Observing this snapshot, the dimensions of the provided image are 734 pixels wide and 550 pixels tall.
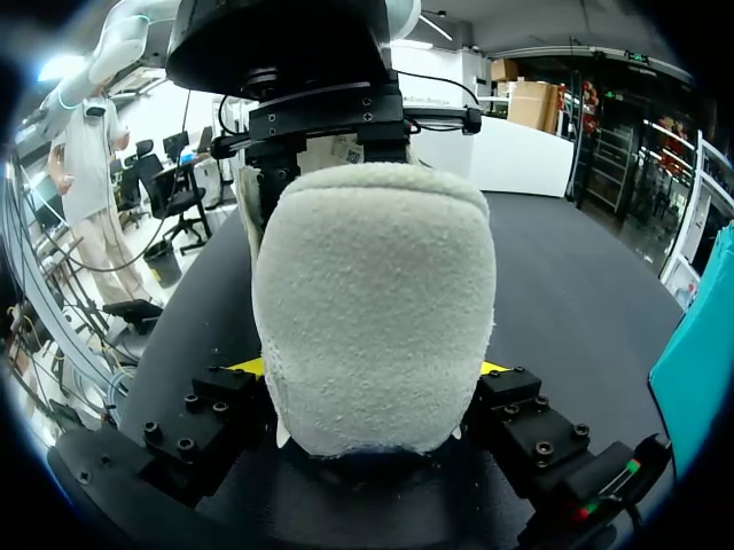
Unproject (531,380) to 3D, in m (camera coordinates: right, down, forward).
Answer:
(0.058, 0.039, 0.065)

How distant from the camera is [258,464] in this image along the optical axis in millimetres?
82

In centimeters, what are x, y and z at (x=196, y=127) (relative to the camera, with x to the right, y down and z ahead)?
(-313.8, -260.5, 301.2)

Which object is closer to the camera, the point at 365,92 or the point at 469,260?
the point at 469,260

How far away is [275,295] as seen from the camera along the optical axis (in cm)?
5.7

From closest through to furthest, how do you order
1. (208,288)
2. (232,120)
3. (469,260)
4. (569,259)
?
1. (469,260)
2. (208,288)
3. (569,259)
4. (232,120)

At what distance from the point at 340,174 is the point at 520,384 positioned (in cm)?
8.5

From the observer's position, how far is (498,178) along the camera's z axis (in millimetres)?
389

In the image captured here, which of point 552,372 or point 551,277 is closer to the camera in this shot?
point 552,372

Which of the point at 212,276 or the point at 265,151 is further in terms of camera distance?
the point at 212,276

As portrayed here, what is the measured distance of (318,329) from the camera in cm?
5.5

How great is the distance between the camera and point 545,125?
2107 mm

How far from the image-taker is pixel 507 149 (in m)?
0.35

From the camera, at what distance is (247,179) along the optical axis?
0.11 m

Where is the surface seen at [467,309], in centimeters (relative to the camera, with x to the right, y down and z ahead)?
(2.4, 1.0, 5.6)

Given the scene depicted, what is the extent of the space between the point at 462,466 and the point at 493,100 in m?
5.03

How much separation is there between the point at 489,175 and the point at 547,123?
320.6 centimetres

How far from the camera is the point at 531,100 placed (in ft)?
6.75

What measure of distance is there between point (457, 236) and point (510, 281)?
180 millimetres

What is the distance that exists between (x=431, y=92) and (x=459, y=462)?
4.68 meters

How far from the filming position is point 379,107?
0.296 feet

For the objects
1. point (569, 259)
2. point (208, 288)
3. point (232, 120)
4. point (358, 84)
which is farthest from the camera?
point (232, 120)

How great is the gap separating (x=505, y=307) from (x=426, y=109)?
152 mm
